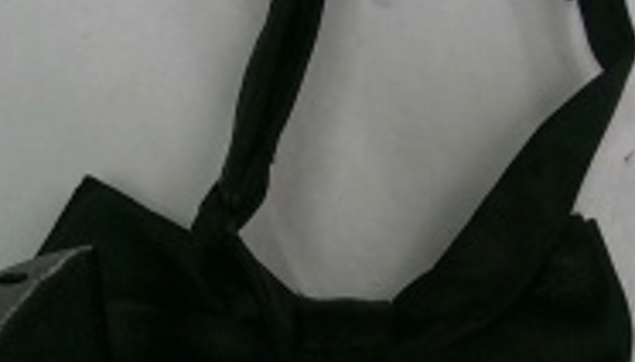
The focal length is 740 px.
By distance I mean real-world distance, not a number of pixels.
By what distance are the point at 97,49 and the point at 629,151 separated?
0.103m

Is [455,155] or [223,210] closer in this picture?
[223,210]

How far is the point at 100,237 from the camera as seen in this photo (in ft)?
0.407

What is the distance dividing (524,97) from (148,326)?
82mm

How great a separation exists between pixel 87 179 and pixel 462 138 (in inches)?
2.68

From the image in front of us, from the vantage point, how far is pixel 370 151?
140 mm

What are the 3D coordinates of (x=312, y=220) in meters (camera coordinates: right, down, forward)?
(-0.001, 0.007, 0.135)

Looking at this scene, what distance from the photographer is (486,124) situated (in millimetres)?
143

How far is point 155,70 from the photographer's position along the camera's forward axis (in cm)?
14.1

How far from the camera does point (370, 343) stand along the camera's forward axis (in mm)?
115

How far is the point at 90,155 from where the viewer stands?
13.6 centimetres

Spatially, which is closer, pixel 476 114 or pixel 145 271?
pixel 145 271

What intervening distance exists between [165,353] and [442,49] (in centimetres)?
7.7

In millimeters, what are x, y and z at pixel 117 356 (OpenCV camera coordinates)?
(-31, 28, 117)

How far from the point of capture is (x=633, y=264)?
137 mm

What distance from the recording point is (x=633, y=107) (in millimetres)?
146
